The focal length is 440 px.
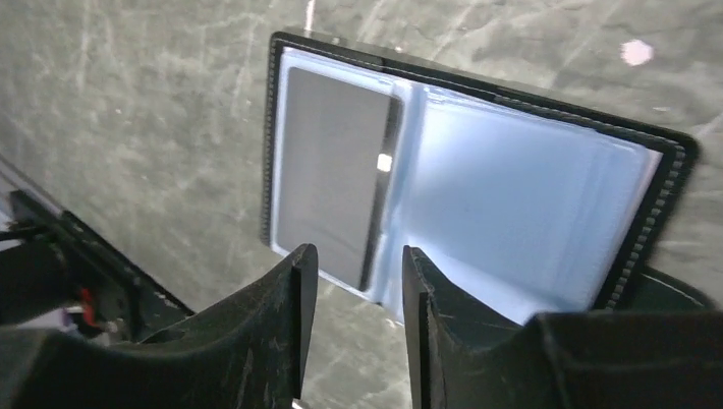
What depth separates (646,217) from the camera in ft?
0.410

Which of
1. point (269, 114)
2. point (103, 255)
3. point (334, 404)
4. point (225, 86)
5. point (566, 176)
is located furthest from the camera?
point (103, 255)

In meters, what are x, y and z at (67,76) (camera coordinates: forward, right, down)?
(0.312, -0.205, -0.089)

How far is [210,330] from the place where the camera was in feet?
0.267

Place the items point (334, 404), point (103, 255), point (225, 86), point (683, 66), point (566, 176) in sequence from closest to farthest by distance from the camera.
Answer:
1. point (683, 66)
2. point (566, 176)
3. point (225, 86)
4. point (334, 404)
5. point (103, 255)

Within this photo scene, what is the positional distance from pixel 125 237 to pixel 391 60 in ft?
0.874

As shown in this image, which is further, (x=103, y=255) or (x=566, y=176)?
(x=103, y=255)

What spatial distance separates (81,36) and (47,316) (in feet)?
0.818

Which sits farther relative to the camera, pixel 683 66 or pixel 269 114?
pixel 269 114

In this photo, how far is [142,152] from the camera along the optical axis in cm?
28.4

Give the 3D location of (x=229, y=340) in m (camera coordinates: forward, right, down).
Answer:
(0.074, -0.022, 0.023)

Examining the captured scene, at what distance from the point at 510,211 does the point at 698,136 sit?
5.5cm

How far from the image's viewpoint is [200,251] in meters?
0.279

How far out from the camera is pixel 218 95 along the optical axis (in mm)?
225

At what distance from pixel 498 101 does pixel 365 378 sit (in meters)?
0.153

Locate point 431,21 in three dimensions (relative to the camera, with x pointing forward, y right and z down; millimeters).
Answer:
(149, 24, -62)

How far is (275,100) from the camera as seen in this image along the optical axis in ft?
0.630

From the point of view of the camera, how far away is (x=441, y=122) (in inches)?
6.00

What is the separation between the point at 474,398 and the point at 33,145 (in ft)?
1.488

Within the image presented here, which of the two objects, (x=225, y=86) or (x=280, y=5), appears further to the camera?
(x=225, y=86)

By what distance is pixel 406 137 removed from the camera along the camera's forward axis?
0.161 m

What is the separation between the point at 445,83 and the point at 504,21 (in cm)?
2.7

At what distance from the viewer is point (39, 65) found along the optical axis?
0.334 metres
